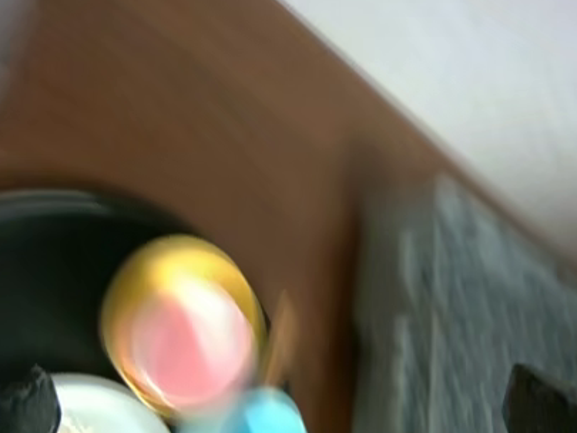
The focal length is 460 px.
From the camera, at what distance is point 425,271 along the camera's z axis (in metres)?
0.50

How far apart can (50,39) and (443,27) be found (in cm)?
42.2

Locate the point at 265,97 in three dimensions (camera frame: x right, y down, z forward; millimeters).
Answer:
(-25, -130, 509)

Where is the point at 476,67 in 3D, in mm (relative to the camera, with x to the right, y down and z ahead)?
(240, -190, 594)

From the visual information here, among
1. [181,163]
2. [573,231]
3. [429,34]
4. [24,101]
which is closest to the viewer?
[24,101]

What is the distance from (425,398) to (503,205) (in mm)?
525

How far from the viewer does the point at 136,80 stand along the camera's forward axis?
1.342 feet

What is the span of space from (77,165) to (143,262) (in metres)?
0.10

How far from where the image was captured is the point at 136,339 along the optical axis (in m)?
0.28

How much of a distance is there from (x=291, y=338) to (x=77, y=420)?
0.21m

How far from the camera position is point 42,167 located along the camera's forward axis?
0.34 metres

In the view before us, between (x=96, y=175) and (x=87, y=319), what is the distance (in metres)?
0.11

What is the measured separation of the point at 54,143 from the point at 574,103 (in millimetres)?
626

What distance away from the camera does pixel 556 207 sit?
0.85m

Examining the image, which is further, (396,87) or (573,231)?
(573,231)

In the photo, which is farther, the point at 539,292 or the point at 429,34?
the point at 539,292

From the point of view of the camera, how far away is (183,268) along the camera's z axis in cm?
34.3

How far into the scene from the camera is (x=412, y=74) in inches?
24.53

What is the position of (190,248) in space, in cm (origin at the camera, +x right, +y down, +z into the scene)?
(-7.5, 2.4, 35.1)

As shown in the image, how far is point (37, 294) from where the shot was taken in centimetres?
31.8

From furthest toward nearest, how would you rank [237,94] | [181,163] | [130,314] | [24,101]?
[237,94] > [181,163] > [24,101] > [130,314]

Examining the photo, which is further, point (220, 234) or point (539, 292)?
point (539, 292)

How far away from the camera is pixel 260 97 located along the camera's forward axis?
1.653 feet
